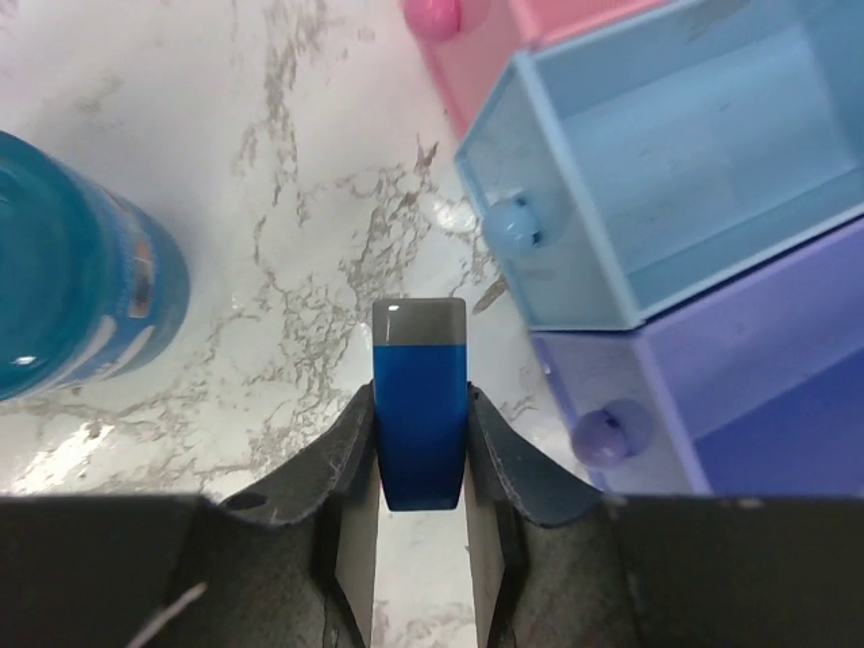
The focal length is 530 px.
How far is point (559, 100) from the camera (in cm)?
18.1
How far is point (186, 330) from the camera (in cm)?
18.8
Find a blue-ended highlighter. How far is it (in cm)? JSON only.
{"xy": [419, 334], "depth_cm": 12.1}
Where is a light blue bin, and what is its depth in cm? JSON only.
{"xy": [643, 158], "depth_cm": 21.6}
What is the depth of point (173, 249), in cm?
17.7
